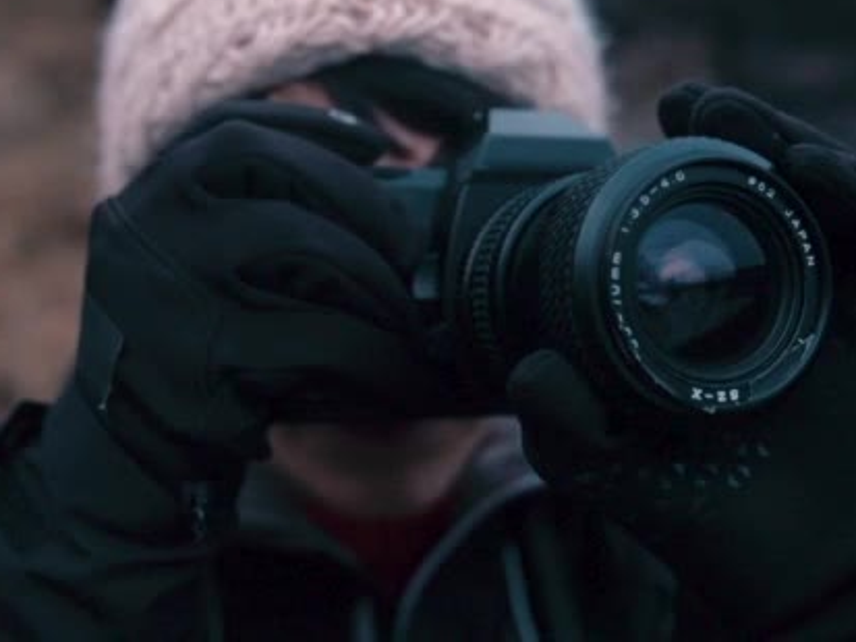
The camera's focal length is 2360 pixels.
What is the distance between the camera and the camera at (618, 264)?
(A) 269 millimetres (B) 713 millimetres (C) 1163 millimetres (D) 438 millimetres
B
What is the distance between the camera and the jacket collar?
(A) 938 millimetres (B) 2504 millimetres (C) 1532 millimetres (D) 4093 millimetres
A
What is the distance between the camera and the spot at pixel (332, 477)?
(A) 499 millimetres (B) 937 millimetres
B
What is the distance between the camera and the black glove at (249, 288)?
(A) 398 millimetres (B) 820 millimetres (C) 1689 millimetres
B
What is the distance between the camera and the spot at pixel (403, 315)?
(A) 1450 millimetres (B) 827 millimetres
B
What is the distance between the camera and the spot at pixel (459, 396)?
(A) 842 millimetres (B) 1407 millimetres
A
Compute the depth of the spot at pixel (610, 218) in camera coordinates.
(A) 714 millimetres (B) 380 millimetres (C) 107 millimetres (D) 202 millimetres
A
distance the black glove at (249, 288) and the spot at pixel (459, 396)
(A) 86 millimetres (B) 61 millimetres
A
